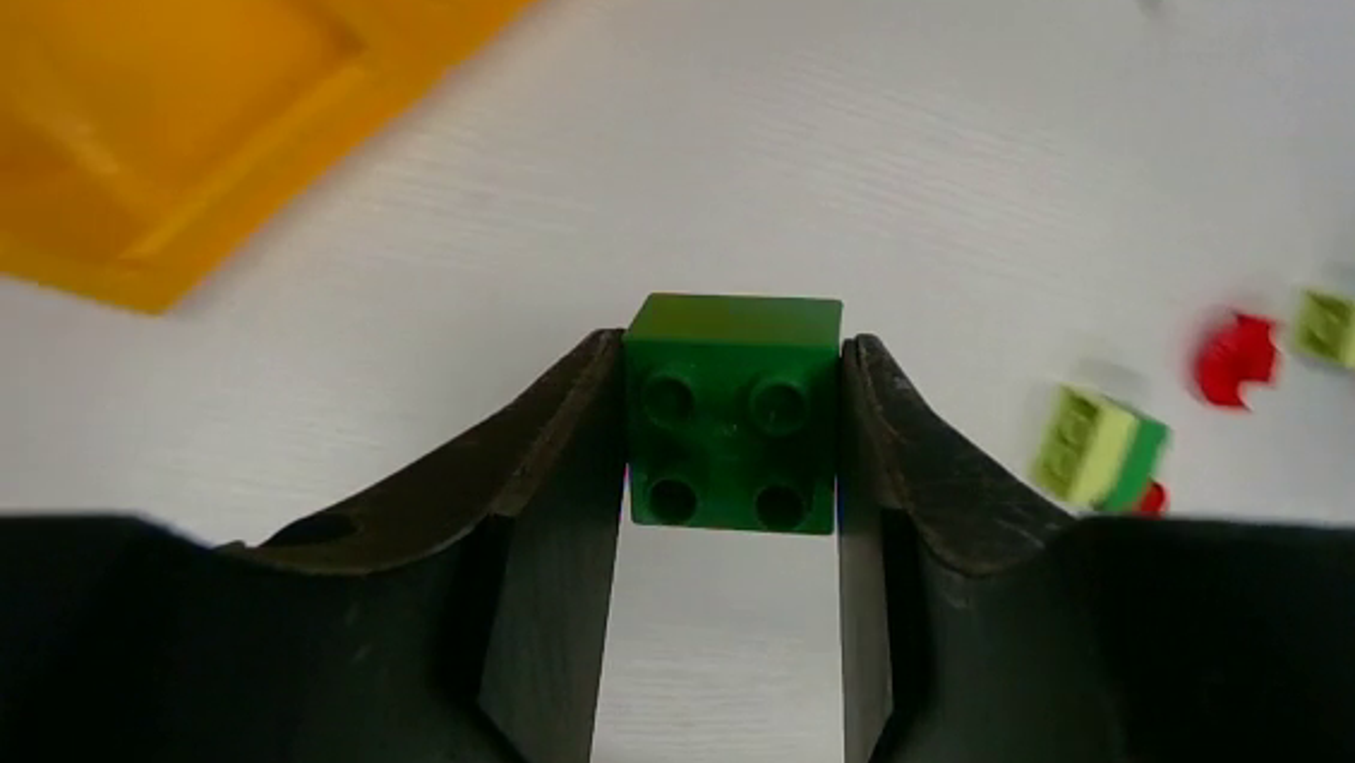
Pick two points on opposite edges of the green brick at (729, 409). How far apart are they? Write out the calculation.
True span ~ 3.4 cm
Edge pixels: (725, 528), (733, 297)
Apparent span = sqrt((733 - 725)**2 + (528 - 297)**2) = 231 px
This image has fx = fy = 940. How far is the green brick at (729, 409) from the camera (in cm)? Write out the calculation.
Depth = focal length * true span / apparent span = 940 * 3.4 / 231 = 13.8 cm
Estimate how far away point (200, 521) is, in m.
0.336
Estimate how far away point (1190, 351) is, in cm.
45.0
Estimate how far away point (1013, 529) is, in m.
0.075
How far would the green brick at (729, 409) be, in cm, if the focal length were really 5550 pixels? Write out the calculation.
Depth = focal length * true span / apparent span = 5550 * 3.4 / 231 = 81.7 cm
